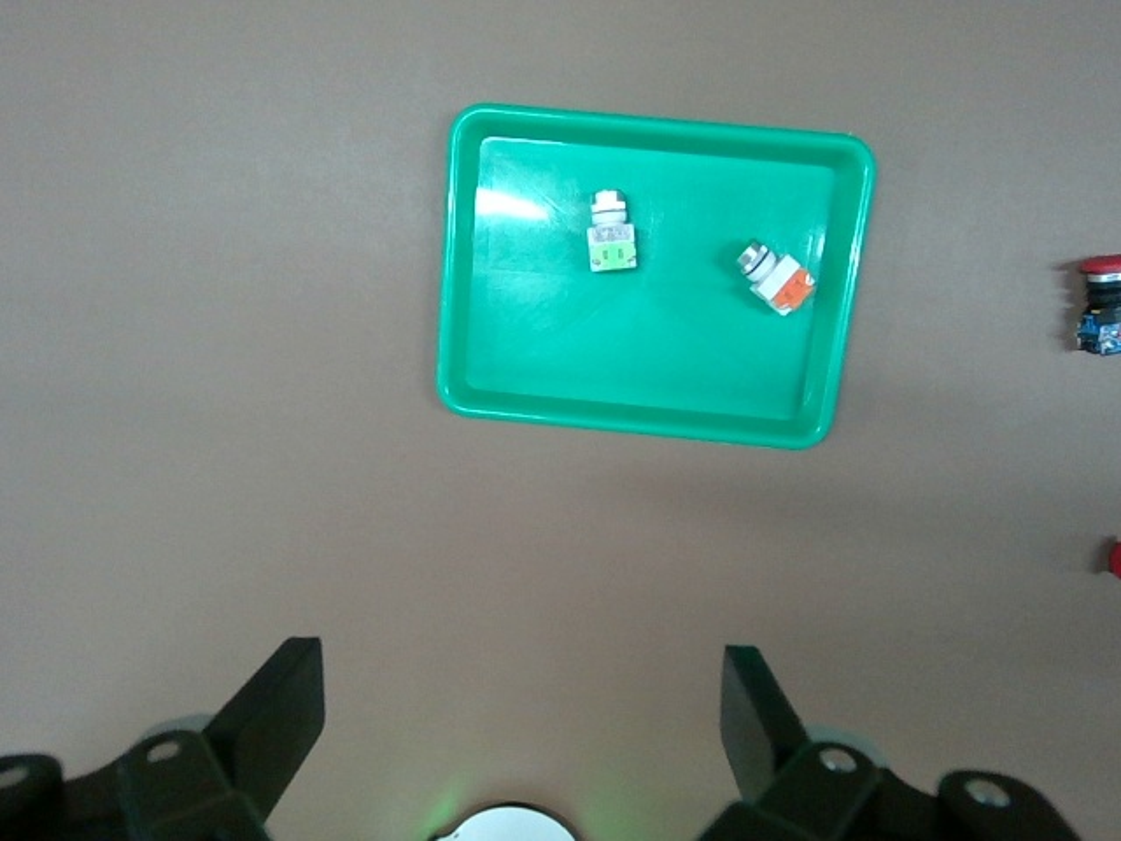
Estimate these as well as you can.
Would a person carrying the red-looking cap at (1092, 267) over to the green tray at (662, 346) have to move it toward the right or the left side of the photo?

left

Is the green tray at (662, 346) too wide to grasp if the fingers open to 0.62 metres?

Nope

